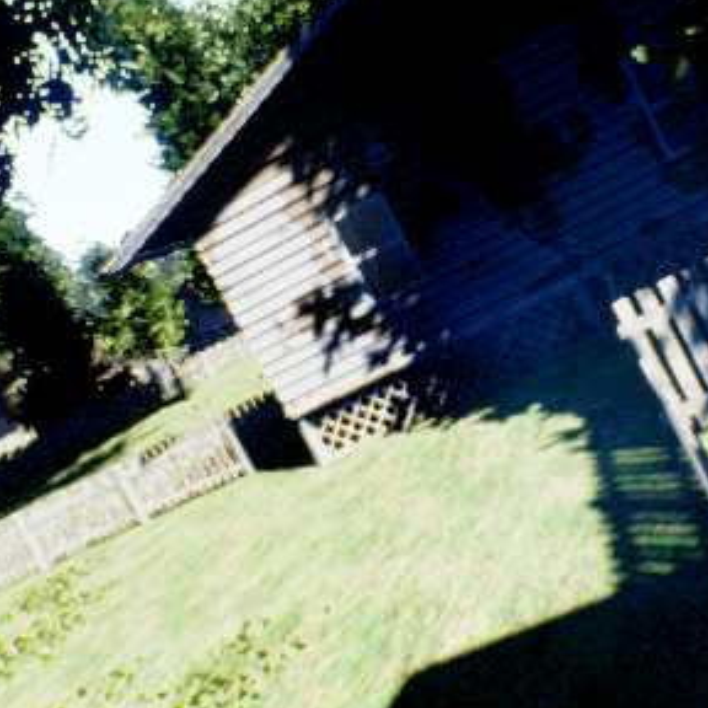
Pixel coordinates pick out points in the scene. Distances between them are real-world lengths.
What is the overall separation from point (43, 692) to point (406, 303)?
6915 mm

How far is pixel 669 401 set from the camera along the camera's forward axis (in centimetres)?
550

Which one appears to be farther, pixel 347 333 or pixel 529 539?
pixel 347 333

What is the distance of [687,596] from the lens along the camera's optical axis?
17.6 ft

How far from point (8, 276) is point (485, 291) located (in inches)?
1795

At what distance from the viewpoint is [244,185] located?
12.4 meters

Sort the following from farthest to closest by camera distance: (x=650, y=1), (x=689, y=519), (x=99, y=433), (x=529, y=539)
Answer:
(x=99, y=433) → (x=650, y=1) → (x=529, y=539) → (x=689, y=519)

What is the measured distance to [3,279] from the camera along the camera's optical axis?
5078 cm

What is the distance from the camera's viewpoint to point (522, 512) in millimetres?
7860

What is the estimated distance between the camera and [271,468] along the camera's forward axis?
596 inches

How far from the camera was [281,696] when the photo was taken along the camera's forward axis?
718 cm

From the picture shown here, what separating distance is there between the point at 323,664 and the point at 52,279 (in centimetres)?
4958

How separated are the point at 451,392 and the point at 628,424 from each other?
521 centimetres

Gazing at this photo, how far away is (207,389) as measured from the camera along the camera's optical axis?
34.9 metres

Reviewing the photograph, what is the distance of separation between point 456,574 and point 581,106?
6.98m

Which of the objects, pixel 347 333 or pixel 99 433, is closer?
pixel 347 333

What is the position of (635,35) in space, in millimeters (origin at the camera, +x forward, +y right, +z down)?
(10456, 4028, -4563)

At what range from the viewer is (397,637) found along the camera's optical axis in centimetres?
700

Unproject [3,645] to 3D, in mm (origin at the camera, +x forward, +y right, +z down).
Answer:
(13397, -5357, 4394)

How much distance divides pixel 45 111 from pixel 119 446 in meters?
15.7

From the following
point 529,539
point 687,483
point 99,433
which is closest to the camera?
point 687,483

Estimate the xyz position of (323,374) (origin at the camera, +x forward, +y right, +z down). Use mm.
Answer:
(12946, -446, 258)
